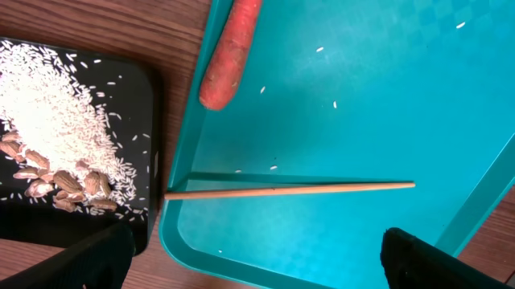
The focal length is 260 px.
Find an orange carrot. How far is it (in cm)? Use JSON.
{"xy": [222, 77], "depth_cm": 20.0}
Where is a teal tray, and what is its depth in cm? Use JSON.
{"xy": [414, 73], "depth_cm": 21.8}
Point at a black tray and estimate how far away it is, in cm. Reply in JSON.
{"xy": [35, 223], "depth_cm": 26.5}
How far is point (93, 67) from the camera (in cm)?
22.5
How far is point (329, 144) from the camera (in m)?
0.242
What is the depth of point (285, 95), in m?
0.227
